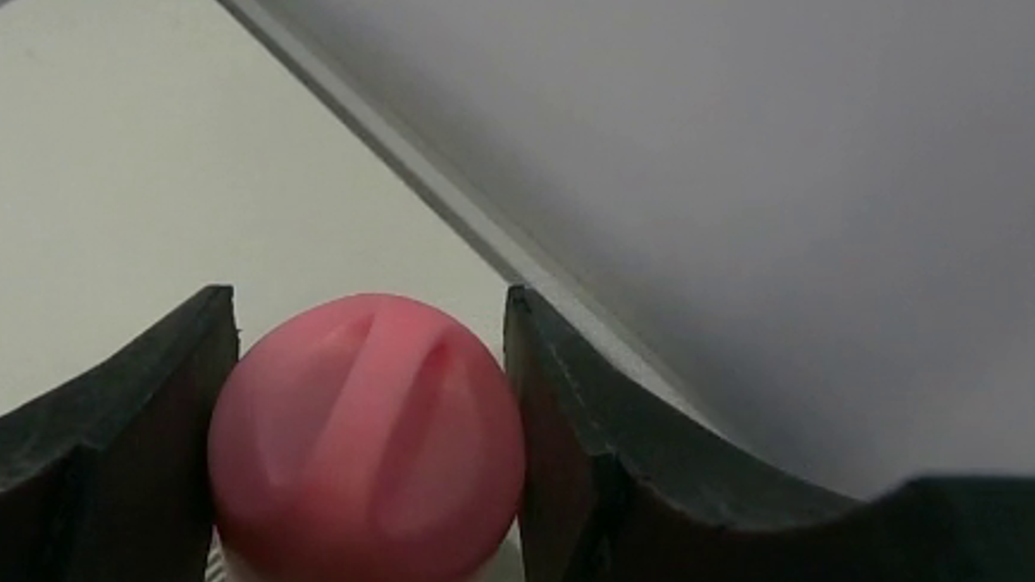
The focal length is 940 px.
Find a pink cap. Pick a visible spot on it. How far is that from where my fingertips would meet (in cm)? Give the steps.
Where the fingertips would meet: at (368, 314), depth: about 14.9 cm
Pink cap: at (366, 432), depth: about 10.9 cm
Ahead = object depth - fingertip depth = 10.9 - 14.9 = -4.0 cm
Right of the fingertips: about 0.1 cm
Down from the fingertips: about 0.9 cm
Total distance = sqrt(ahead^2 + right^2 + down^2) = sqrt((-4.0)^2 + 0.1^2 + 0.9^2) = 4.1 cm
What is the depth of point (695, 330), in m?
0.380
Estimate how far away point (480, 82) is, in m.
0.392
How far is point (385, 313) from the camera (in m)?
0.121
